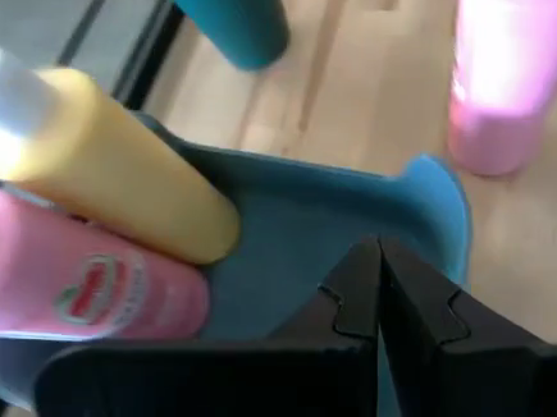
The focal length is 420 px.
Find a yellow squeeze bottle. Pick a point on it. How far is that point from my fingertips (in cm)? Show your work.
Where the fingertips would meet: at (379, 262), depth ≈ 11.0 cm
Yellow squeeze bottle: at (109, 168), depth ≈ 15.7 cm
Ahead = object depth - fingertip depth = 15.7 - 11.0 = 4.7 cm
Right of the fingertips ≈ -9.8 cm
Down from the fingertips ≈ -2.7 cm
Distance = sqrt(ahead^2 + right^2 + down^2) = sqrt(4.7^2 + (-9.8)^2 + (-2.7)^2) = 11.2 cm
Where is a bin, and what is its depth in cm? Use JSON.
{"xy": [314, 214], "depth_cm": 25.9}
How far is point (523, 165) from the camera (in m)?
0.248
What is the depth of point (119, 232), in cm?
18.6
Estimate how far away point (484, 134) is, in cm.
20.9
